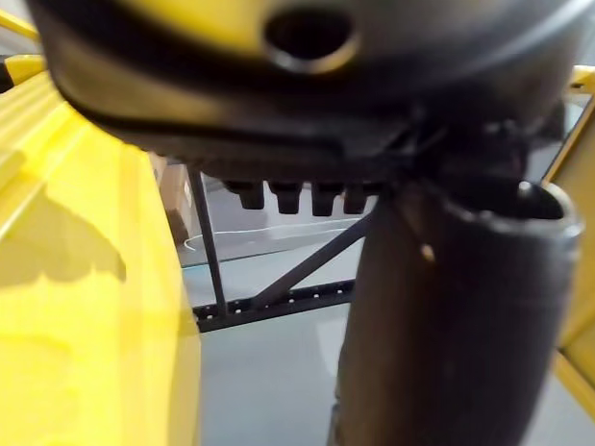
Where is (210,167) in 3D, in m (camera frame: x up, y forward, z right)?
(0.012, 0.065, -0.019)

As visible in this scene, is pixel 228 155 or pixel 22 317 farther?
pixel 22 317

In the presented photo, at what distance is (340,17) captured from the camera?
4.3 centimetres

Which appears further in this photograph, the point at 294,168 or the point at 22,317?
the point at 22,317

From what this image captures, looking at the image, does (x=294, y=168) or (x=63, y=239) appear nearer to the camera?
(x=294, y=168)

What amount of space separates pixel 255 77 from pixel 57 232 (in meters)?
0.147

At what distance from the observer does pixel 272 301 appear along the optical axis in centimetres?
60.8

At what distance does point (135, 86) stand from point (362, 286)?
5.7 cm

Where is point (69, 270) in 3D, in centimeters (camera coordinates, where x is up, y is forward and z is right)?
(-2.4, 14.9, -11.5)

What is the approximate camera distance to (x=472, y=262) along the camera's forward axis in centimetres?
4.3

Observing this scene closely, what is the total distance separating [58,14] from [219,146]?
0.029 metres

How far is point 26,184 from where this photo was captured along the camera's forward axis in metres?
0.126

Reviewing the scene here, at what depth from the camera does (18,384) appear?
0.373ft

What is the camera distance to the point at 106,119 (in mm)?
53

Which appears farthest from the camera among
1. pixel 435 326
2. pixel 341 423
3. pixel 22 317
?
pixel 22 317

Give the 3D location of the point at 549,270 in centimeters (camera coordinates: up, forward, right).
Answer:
(-0.7, 4.0, 3.6)

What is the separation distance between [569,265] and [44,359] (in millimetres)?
181

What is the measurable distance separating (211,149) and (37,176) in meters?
0.124

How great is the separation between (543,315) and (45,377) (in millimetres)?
181

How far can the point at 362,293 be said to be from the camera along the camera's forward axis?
0.064 m

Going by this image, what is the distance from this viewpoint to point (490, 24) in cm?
4.1

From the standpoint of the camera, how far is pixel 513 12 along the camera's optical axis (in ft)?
0.130

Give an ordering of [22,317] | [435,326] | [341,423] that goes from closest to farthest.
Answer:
[435,326] → [341,423] → [22,317]
